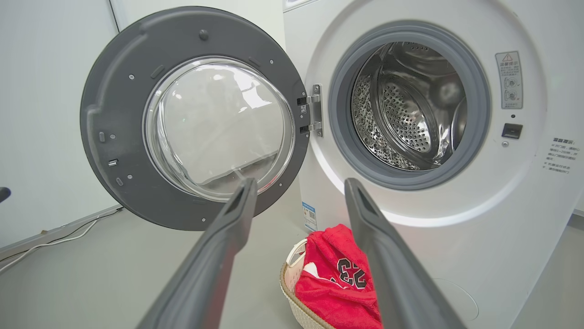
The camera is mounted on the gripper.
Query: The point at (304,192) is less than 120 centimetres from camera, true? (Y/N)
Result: Y
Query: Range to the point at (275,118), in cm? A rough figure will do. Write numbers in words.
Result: forty-seven centimetres
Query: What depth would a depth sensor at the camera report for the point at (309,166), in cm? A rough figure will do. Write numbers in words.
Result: sixty-nine centimetres
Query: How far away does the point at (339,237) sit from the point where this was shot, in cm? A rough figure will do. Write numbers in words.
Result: sixty-one centimetres
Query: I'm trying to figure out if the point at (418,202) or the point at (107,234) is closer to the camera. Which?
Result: the point at (418,202)
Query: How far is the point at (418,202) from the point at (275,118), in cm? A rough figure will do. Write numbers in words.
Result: thirty-six centimetres
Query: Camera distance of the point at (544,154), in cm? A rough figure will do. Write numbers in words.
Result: thirty centimetres
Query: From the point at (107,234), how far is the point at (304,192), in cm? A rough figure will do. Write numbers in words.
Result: ninety-two centimetres
